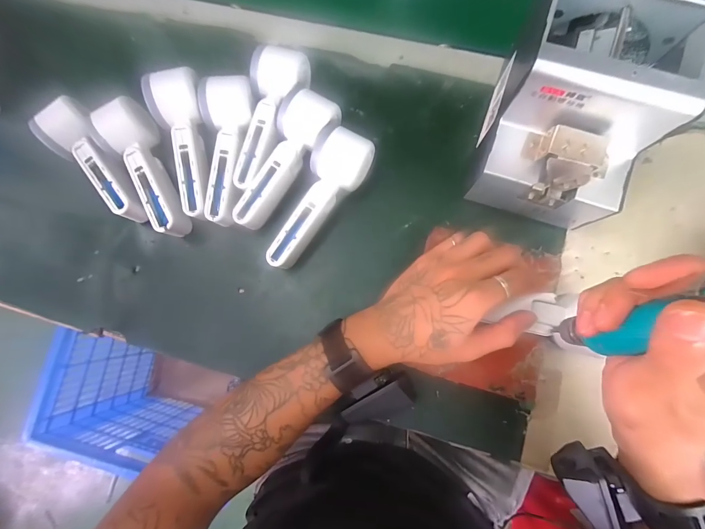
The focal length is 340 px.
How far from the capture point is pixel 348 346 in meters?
0.294

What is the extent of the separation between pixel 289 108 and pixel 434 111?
16.9 cm

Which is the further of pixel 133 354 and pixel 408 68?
pixel 133 354

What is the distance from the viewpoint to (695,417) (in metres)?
0.174

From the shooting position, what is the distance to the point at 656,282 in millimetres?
179

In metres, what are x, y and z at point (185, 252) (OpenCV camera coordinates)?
(-0.198, -0.015, 0.397)

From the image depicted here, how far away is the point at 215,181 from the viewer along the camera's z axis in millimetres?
362

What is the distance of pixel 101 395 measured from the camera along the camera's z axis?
0.794m

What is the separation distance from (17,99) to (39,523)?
1.186 meters

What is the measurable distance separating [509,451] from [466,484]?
0.154m

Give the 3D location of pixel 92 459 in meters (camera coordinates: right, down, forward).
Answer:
(-0.526, 0.394, 0.679)

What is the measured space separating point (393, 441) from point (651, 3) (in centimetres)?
51.8

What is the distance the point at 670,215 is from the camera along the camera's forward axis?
1.205 feet

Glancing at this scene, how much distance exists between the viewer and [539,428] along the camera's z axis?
343mm

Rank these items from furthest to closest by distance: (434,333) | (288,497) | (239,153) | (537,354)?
(288,497) > (239,153) > (537,354) > (434,333)

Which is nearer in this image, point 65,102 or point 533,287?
point 533,287

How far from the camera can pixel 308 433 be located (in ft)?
1.568

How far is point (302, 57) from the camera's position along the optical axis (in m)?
0.367

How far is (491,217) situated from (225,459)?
0.360 metres

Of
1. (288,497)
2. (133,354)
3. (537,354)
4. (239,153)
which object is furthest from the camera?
(133,354)

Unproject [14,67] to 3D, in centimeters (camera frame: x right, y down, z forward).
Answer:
(-48.7, -28.4, 48.4)

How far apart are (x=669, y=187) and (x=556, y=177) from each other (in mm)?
180

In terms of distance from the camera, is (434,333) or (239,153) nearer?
(434,333)
